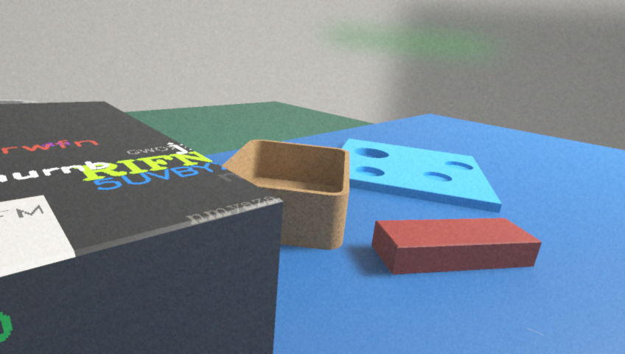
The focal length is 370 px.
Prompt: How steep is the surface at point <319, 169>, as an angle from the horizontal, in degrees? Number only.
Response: 90

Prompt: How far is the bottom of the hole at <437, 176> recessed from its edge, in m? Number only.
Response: 0.005

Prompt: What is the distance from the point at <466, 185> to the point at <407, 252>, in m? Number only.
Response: 0.190

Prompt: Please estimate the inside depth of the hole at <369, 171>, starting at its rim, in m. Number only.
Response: 0.007

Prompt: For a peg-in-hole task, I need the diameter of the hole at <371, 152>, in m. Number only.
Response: 0.046

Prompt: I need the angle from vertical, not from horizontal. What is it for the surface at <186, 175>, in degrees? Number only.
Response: 90

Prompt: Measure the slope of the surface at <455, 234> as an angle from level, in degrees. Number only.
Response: 0

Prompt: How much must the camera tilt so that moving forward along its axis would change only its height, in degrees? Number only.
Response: 71

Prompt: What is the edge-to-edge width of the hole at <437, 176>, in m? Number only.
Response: 0.032

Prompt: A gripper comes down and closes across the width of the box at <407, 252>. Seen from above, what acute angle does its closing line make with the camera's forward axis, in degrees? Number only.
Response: 13

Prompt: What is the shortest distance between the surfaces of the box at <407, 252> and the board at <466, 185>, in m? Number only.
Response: 0.063

